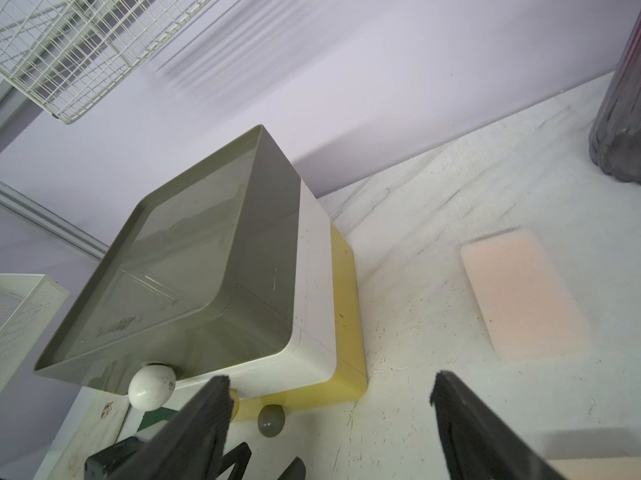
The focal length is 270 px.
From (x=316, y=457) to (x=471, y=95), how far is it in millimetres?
500

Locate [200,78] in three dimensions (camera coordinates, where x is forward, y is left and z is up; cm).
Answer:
(42.1, 18.7, 23.5)

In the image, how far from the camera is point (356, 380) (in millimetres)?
270

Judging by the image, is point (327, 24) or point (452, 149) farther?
point (452, 149)

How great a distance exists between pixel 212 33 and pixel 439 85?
0.338m

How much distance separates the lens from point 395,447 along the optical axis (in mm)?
252

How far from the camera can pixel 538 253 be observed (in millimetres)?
256

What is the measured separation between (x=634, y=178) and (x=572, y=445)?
0.251 m

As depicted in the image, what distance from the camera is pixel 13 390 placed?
0.547 meters

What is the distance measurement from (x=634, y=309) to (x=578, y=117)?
0.825 ft

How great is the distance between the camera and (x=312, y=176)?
21.06 inches

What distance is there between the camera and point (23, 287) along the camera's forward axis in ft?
1.715

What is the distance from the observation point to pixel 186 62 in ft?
1.330

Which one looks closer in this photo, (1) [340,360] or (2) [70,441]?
(1) [340,360]

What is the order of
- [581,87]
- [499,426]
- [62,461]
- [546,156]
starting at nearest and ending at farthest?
[499,426]
[546,156]
[581,87]
[62,461]

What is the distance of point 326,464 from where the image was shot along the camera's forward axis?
27.3 cm

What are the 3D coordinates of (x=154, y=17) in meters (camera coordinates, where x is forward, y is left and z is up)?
(0.357, 0.218, 0.274)

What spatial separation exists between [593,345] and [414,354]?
14.9cm

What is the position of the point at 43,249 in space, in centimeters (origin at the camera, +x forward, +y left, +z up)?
(64.6, 64.1, -2.1)

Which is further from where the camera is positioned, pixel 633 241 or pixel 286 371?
pixel 633 241

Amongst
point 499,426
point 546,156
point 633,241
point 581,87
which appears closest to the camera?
point 499,426

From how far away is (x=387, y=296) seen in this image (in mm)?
342

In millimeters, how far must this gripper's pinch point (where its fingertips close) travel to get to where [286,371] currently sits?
134

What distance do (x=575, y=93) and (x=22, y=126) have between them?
90.3cm

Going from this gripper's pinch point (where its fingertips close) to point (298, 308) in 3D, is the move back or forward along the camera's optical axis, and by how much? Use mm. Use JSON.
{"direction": "forward", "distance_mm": 118}

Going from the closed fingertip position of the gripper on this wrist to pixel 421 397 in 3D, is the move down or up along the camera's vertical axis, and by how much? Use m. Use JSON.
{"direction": "down", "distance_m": 0.095}

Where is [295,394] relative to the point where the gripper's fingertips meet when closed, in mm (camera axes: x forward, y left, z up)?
(173, 28, -93)
